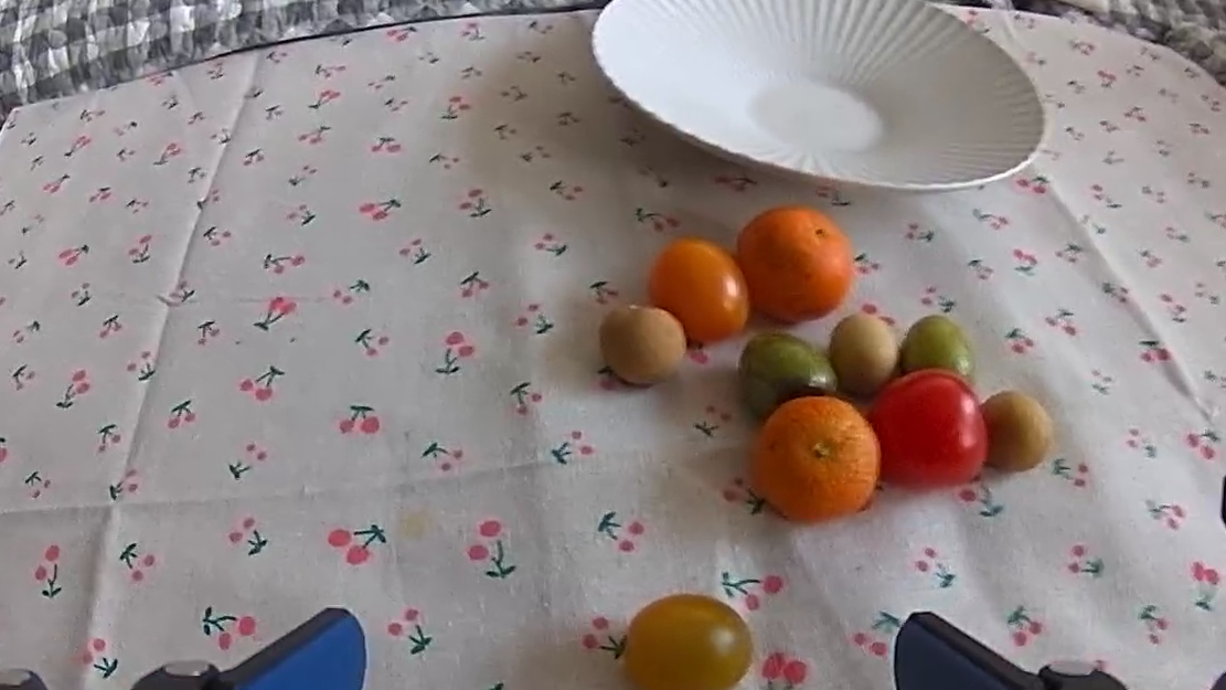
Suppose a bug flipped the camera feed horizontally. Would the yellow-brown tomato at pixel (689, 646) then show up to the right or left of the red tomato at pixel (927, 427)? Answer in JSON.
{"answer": "right"}

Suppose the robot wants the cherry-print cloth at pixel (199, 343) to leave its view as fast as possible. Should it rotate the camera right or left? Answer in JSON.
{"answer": "right"}

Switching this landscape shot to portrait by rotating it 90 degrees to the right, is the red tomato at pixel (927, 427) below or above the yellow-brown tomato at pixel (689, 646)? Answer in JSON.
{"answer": "below"}

